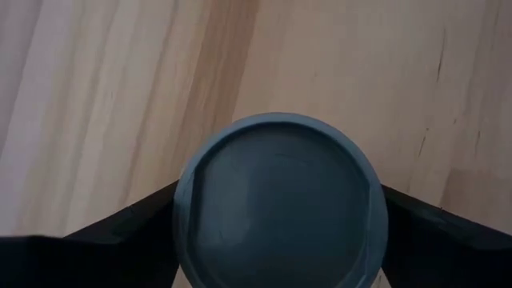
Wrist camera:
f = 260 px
The distance from the fingertips to the eighth can at pixel (280, 204) is 2.6 cm.
